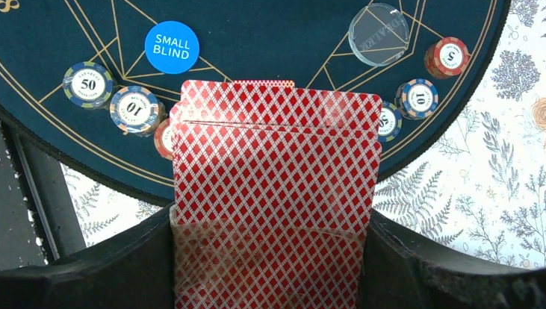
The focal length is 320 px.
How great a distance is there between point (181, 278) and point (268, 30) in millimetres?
274

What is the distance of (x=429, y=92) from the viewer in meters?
0.332

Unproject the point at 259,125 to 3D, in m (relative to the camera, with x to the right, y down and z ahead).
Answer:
(-0.004, -0.009, 0.101)

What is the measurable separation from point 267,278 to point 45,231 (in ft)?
0.949

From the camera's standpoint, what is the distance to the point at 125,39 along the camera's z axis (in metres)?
0.302

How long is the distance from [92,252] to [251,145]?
0.171 feet

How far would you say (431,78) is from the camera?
1.147 feet

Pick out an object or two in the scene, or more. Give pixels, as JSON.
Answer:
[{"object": "clear round disc", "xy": [378, 25]}]

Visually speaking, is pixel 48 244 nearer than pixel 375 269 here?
No

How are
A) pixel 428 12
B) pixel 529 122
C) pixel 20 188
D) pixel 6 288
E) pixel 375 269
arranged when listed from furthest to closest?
pixel 529 122
pixel 428 12
pixel 20 188
pixel 375 269
pixel 6 288

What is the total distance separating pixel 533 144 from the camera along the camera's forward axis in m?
0.375

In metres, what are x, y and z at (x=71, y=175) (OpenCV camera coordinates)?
(-0.189, 0.020, 0.299)

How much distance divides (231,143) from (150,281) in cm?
4.6

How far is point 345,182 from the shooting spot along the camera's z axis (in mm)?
103

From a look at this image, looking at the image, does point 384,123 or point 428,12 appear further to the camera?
point 428,12

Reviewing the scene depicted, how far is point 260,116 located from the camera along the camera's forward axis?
0.101m

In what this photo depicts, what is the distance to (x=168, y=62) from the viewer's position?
0.998 feet

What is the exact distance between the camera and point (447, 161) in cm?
35.8
